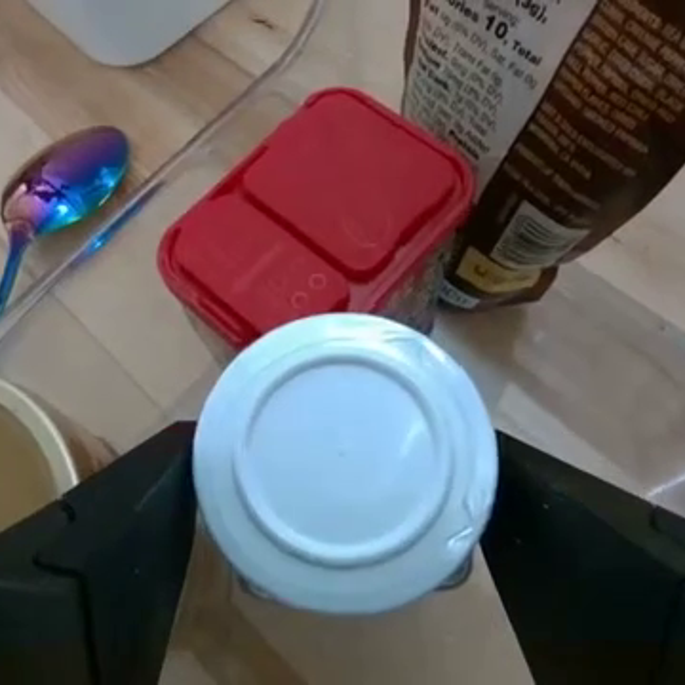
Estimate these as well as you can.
Operator: Which way would a fan aimed from the brown packet at pixel (575, 92) at the white-lidded jar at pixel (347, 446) push the air, right or left as seen by the camera?
Robot: Left
Operator: If you spun the picture half a turn, which of the white-lidded jar or the brown packet at pixel (575, 92) would sit lower in the frame?
Robot: The brown packet
Operator: Suppose someone at the camera is told the brown packet at pixel (575, 92) is leftward of the white-lidded jar. Were they told the truth?
Robot: No
Operator: Going from the bottom of the image toward the top, which do you get to later: the brown packet at pixel (575, 92) or the white-lidded jar?
Robot: The brown packet
